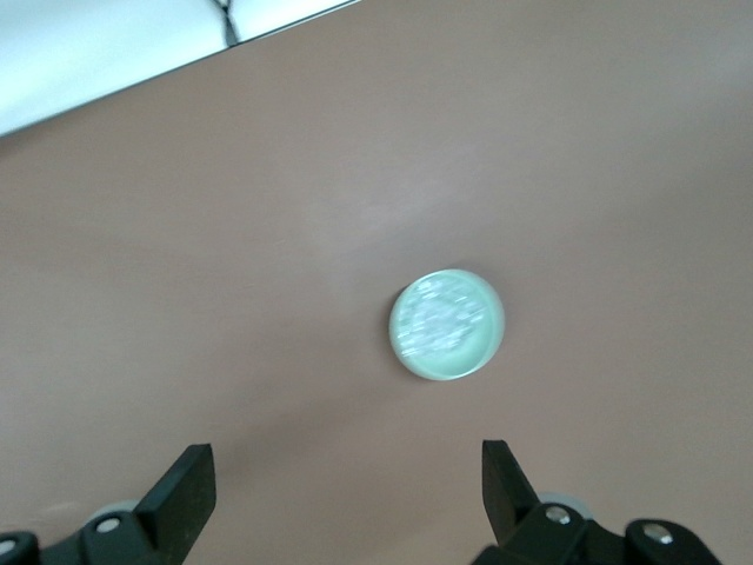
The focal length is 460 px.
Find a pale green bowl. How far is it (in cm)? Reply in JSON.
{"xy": [477, 347], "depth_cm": 58.8}
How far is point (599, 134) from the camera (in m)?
0.628
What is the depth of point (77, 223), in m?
0.563
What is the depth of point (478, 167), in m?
0.612
